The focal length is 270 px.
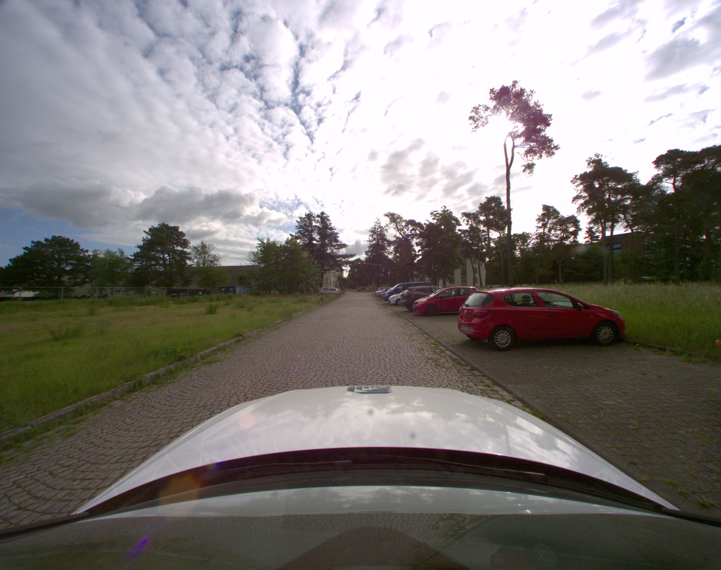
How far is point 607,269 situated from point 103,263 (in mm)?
112275

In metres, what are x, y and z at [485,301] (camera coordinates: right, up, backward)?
(3.02, -0.45, -6.78)

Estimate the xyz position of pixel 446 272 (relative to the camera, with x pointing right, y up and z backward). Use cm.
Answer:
(1882, 264, -6277)

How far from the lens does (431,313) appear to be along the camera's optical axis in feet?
46.1

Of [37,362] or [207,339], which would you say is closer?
[37,362]

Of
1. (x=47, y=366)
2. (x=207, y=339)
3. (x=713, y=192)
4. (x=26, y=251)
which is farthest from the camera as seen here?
(x=26, y=251)

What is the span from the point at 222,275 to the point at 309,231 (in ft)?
104

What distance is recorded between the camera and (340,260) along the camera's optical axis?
70002 millimetres

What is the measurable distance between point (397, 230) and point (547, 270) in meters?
40.2

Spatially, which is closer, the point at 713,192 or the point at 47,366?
the point at 47,366

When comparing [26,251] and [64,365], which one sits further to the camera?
[26,251]

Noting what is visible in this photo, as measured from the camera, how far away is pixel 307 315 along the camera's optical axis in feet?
51.3

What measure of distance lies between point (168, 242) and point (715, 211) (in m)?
103

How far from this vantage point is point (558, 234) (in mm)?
66512

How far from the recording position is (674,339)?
18.9ft

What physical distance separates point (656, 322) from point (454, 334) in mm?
4789

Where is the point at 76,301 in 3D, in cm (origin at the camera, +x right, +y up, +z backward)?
(-2501, -151, -2335)

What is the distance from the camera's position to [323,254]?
215 feet

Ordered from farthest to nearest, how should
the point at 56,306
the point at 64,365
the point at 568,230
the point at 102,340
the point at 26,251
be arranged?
the point at 26,251 > the point at 568,230 > the point at 56,306 > the point at 102,340 > the point at 64,365

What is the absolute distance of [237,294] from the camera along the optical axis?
38.0m

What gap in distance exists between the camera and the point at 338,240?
69.6 meters

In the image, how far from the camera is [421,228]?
4931 centimetres

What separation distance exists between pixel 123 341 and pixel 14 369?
2.63 metres
